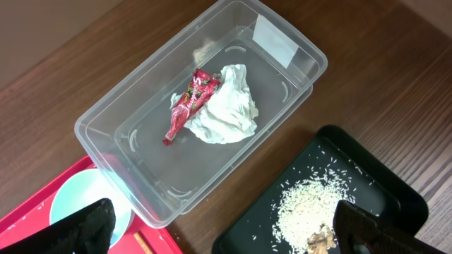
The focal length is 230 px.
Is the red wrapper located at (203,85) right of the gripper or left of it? left
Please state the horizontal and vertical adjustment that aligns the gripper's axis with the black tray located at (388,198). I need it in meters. Move the gripper 0.261 m to the right and 0.183 m down.
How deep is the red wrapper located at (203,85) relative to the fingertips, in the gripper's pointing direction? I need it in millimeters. Roughly 302 mm ahead of the tips.
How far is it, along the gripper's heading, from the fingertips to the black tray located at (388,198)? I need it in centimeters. About 21.1 cm, forward only.
